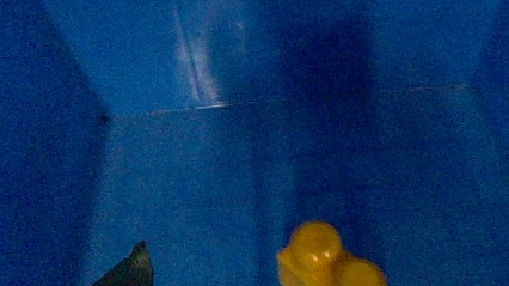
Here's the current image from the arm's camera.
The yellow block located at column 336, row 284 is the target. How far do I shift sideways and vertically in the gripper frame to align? Right by 0.9 cm and down by 10.1 cm
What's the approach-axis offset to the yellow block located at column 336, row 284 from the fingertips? 10.2 cm
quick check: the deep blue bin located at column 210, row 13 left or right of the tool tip Left
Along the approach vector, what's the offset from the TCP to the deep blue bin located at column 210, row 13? 27.0 cm
